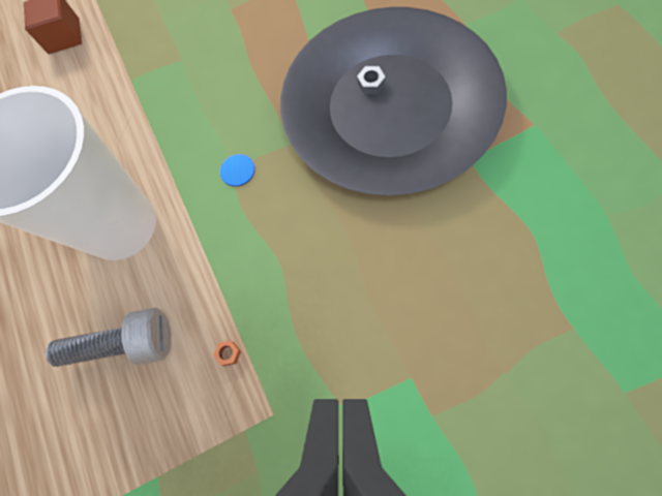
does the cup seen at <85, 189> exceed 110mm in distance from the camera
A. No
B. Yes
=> B.
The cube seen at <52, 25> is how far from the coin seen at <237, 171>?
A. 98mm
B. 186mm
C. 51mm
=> B.
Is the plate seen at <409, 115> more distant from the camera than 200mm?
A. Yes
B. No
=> A.
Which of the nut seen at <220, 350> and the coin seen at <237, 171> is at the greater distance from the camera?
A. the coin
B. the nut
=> A.
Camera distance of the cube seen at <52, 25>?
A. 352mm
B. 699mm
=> A.
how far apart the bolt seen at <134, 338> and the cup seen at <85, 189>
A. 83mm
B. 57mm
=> A.
